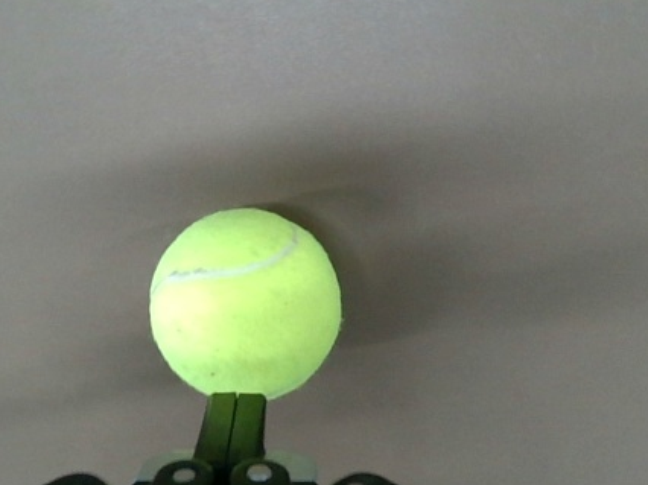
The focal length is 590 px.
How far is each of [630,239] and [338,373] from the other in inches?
4.74

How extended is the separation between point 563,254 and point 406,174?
6.7 centimetres

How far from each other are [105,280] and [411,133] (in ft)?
0.424

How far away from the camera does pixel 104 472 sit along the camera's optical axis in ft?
0.829

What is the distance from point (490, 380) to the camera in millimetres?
243

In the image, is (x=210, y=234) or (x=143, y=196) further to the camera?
(x=143, y=196)

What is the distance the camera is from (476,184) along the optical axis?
0.717ft

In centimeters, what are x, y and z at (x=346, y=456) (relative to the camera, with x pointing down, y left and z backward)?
(8.9, -0.9, -25.3)

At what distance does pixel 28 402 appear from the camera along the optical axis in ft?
0.792

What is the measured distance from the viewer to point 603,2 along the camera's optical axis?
20.0 centimetres

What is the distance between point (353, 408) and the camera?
0.806 feet

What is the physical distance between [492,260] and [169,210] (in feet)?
0.402

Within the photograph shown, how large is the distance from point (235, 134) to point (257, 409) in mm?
101

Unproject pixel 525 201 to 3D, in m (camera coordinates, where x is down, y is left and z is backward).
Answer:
(-0.015, -0.073, -0.221)

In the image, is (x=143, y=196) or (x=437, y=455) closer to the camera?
(x=143, y=196)

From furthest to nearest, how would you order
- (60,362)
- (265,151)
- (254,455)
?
(60,362) → (265,151) → (254,455)

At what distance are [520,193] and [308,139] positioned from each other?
0.263 feet

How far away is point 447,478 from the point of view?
25.7 centimetres

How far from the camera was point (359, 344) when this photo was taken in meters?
0.238

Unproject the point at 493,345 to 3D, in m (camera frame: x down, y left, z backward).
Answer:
(0.040, -0.065, -0.239)

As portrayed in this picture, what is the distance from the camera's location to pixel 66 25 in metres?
0.196

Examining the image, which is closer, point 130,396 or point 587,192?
point 587,192

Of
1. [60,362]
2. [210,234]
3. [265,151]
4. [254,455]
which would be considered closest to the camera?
[254,455]
